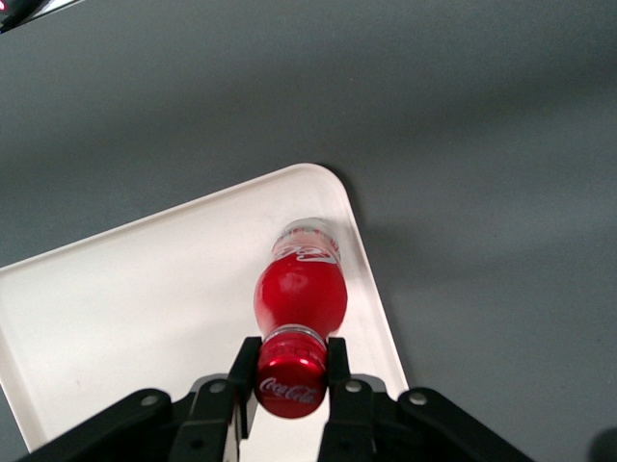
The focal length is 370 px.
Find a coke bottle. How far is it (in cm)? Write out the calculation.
Pixel: (301, 291)
Opposite edges: (256, 318), (342, 318)
Apparent span = 342 - 256 = 86 px
True span: about 4.0 cm
Depth = focal length * true span / apparent span = 370 * 4.0 / 86 = 17.2 cm
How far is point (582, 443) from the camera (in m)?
0.30
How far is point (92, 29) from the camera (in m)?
0.31
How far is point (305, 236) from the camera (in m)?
0.23
